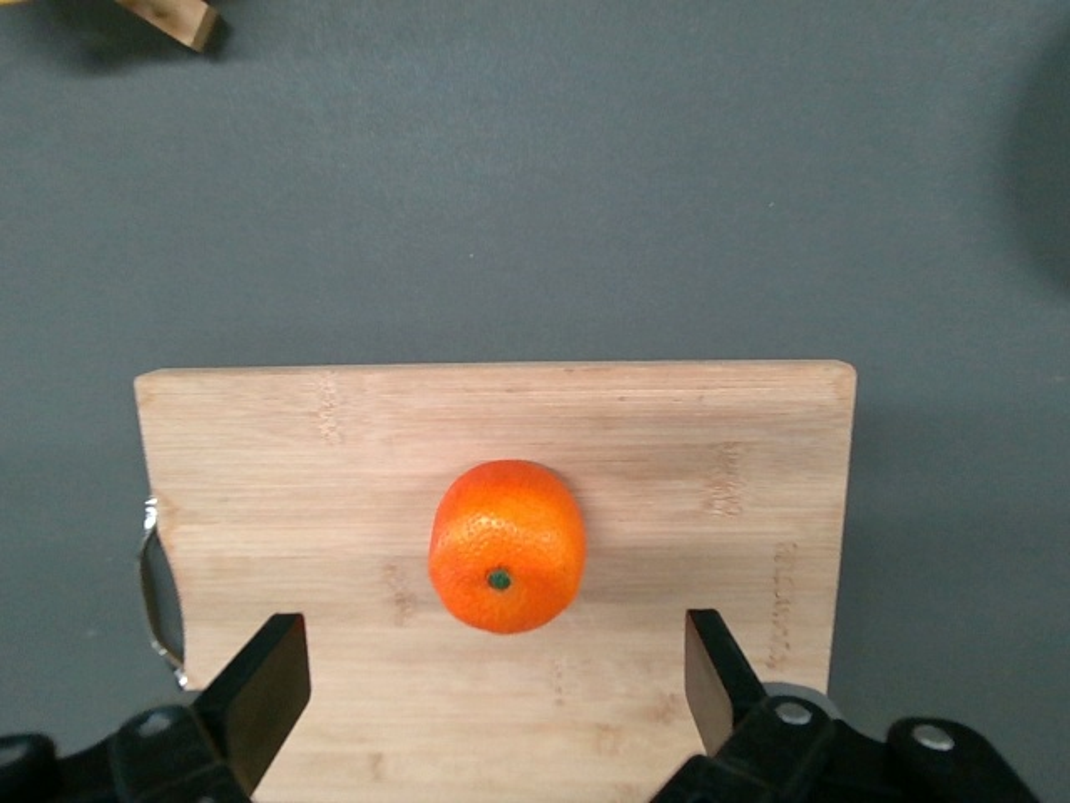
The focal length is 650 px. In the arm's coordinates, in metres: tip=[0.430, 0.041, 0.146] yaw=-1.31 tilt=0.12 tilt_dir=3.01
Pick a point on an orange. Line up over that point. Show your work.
Orange: at (507, 559)
Going straight down, the gripper lands at: (523, 526)
Gap right in the picture ≈ -0.007 m
Gap up in the picture ≈ -0.013 m
Picture right, in the arm's axes = (cos(yaw), sin(yaw)) = (cos(-1.31), sin(-1.31)) = (0.258, -0.966)
Picture up, in the arm's axes = (-sin(yaw), cos(yaw)) = (0.966, 0.258)
Move = gap right × picture right + gap up × picture up = -0.007 × (0.258, -0.966) + (-0.013) × (0.966, 0.258) = (-0.014, 0.003) m
Goal = tip + move = (0.430, 0.041) + (-0.014, 0.003) = (0.416, 0.044) m
Distance to move = √((-0.014)² + 0.003²) = 0.014 m
Lined up to begin with (within 0.02 m)? 0.014 < 0.02, so yes
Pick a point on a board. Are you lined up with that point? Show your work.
Board: at (298, 480)
Going straight down, the gripper lands at: (523, 526)
Gap right in the picture ≈ -0.111 m
Gap up in the picture ≈ 0.003 m
Picture right, in the arm's axes = (cos(yaw), sin(yaw)) = (cos(-1.31), sin(-1.31)) = (0.258, -0.966)
Picture up, in the arm's axes = (-sin(yaw), cos(yaw)) = (0.966, 0.258)
Move = gap right × picture right + gap up × picture up = -0.111 × (0.258, -0.966) + 0.003 × (0.966, 0.258) = (-0.026, 0.108) m
Goal = tip + move = (0.430, 0.041) + (-0.026, 0.108) = (0.404, 0.149) m
Distance to move = √((-0.026)² + 0.108²) = 0.111 m
Lined up (within 0.02 m)? 0.111 ≥ 0.02, so no
